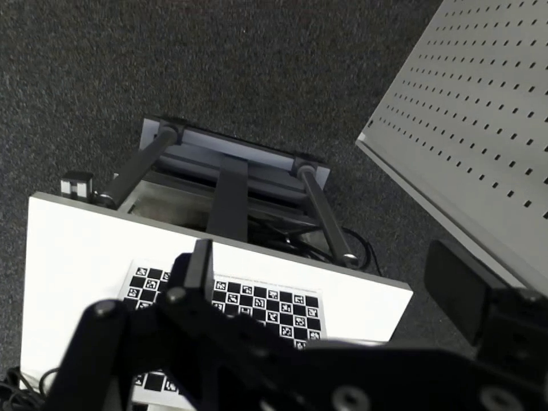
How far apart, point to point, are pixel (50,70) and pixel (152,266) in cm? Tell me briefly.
A string stretched from pixel (50,70) to pixel (152,266) would measure 93 centimeters.
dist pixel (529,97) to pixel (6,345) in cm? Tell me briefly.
A straight line from pixel (529,97) to pixel (6,345) would be 194 centimeters long.
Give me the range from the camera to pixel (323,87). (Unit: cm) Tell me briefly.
Pixel (323,87) sits 125 centimeters from the camera.
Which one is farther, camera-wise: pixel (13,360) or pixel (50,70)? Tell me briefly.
Of the pair pixel (13,360) and pixel (50,70), the one farther out is pixel (13,360).
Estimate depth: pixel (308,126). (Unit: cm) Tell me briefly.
From the viewpoint of this photo, pixel (308,126) is 129 centimeters away.
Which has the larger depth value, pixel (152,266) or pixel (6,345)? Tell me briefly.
Given pixel (152,266) and pixel (6,345), the farther one from the lens is pixel (6,345).
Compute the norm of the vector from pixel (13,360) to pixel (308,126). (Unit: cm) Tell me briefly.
The direct distance between pixel (13,360) and pixel (308,126) works out to 158 centimeters.
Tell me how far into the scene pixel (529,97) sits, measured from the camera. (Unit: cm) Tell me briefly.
Pixel (529,97) sits 66 centimeters from the camera.
